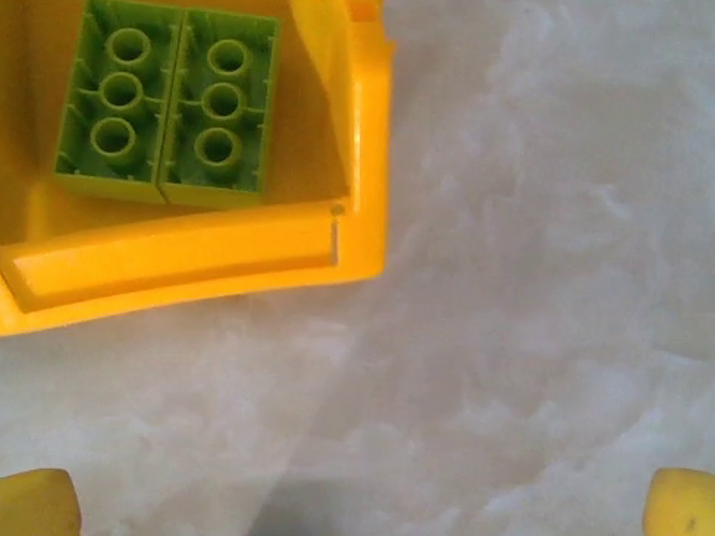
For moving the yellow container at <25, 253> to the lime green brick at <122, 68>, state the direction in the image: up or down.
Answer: up
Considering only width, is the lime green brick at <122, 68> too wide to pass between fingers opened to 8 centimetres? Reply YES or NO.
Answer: NO
